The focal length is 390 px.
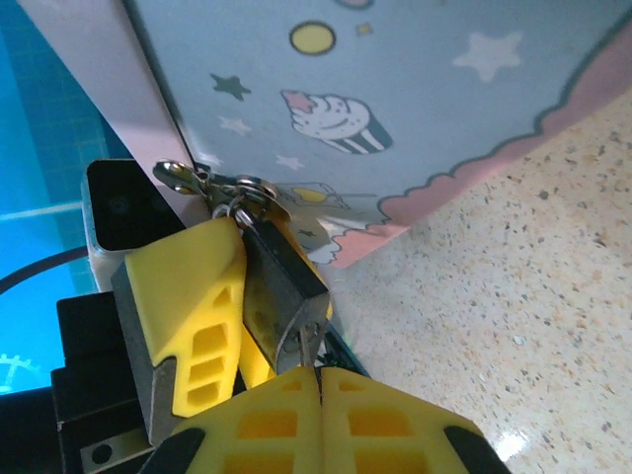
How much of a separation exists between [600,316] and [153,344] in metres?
0.13

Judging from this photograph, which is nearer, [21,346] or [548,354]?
[548,354]

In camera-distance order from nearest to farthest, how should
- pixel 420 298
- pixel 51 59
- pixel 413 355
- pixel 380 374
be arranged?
pixel 420 298, pixel 413 355, pixel 380 374, pixel 51 59

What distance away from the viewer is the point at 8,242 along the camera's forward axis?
65.3 centimetres

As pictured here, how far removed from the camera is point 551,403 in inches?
5.73

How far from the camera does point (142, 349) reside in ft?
0.34

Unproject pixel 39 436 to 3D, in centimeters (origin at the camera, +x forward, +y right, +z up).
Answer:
(17.4, -12.6, -8.9)

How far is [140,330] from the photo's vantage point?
0.10m

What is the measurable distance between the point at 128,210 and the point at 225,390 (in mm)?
97

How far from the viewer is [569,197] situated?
0.396 feet

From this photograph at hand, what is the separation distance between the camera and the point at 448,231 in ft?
0.64

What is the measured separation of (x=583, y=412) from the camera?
13.1cm

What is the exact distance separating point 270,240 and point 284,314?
0.02 meters

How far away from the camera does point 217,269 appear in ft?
0.32

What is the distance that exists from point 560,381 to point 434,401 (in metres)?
0.12

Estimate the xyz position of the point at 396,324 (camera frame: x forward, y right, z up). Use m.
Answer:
(0.291, 0.059, -0.063)

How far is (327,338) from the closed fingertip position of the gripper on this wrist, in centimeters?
45.2

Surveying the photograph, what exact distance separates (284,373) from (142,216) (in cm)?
12.1

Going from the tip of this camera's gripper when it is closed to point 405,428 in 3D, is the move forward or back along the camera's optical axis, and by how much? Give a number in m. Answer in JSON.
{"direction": "back", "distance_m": 0.025}

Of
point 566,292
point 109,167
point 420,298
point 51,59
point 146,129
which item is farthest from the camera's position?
point 51,59

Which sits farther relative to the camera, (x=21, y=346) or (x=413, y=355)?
(x=21, y=346)

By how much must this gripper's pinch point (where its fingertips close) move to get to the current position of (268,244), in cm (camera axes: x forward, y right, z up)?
(0.4, -1.4, 3.4)

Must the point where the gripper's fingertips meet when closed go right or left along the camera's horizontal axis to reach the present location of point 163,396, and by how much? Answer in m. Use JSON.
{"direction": "left", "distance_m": 0.043}

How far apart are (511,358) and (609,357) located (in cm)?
5.0

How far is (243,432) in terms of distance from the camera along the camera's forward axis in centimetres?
6.9

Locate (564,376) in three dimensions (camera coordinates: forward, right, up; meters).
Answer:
(0.136, 0.088, -0.048)

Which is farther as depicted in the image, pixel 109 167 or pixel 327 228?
pixel 109 167
